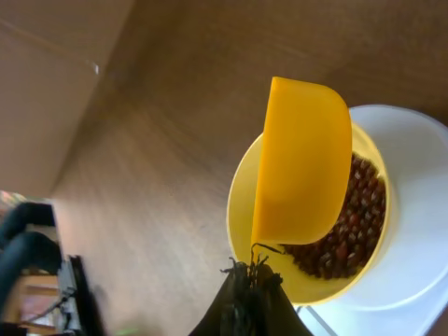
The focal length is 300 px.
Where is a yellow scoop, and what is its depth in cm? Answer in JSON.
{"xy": [306, 147], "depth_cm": 11.5}
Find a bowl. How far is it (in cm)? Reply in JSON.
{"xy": [310, 290], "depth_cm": 18.8}
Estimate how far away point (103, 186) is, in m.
0.614
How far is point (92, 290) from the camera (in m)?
0.532
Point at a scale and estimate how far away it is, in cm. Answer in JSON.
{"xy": [393, 304], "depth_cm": 18.3}
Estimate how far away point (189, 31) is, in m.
0.532
